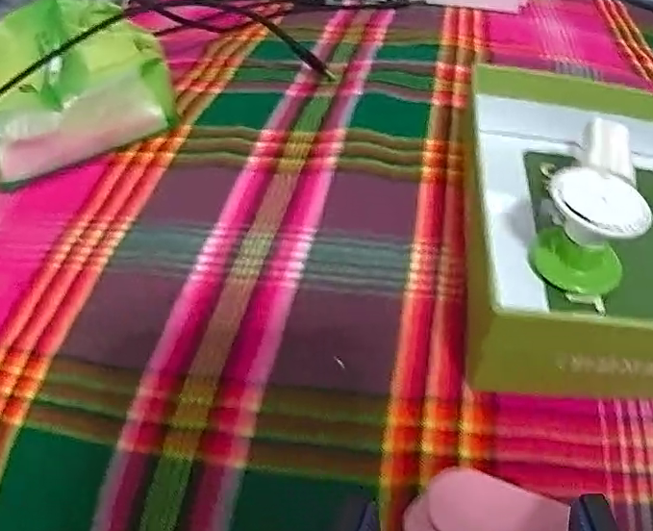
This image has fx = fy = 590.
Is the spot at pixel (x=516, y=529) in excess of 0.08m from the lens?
Yes.
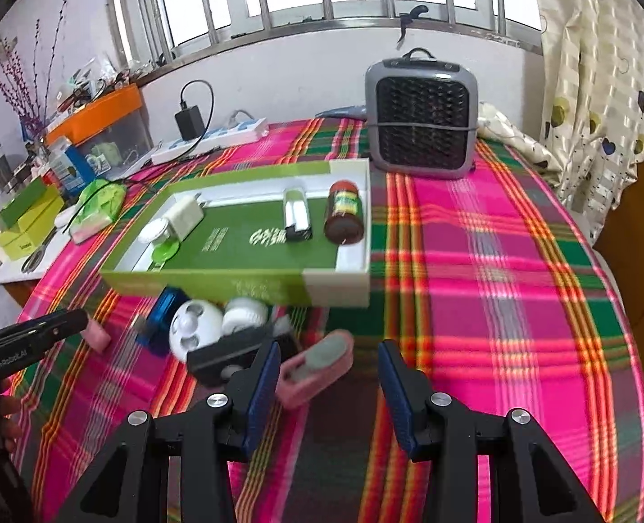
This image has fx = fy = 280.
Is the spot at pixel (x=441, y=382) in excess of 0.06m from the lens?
Yes.
